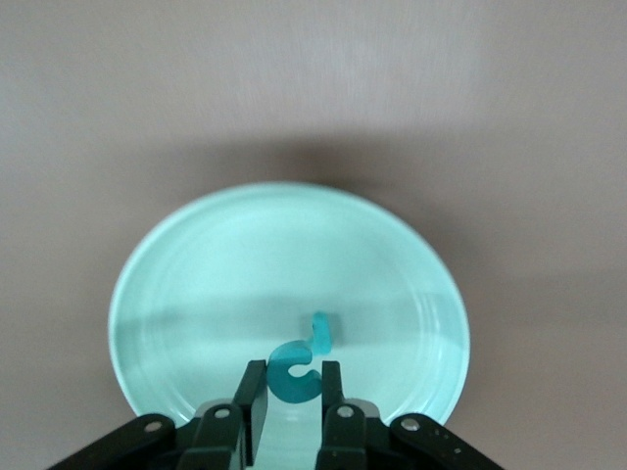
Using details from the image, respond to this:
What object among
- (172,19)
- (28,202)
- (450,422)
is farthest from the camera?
(450,422)

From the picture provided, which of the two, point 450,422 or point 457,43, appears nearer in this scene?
point 457,43

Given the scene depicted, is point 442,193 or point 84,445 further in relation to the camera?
point 84,445

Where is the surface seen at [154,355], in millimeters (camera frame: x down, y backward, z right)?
(67, -217, -93)

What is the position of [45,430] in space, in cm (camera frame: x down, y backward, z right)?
(13.1, -25.7, -18.5)

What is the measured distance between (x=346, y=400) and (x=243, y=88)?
150mm

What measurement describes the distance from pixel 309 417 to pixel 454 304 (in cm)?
11.8

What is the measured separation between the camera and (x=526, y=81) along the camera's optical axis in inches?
7.25

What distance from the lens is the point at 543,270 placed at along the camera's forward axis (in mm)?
214

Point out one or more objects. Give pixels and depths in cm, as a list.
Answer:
- green plate (245,274): 20.9 cm

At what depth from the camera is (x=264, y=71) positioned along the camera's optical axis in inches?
7.29

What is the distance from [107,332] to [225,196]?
12.9 centimetres

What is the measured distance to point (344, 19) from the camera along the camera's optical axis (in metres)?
0.177

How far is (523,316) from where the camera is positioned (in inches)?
8.80

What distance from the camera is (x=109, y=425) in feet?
0.835

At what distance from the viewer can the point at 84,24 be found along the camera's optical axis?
0.180m

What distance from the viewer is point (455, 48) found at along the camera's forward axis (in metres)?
0.180

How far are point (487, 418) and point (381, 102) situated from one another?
8.29 inches
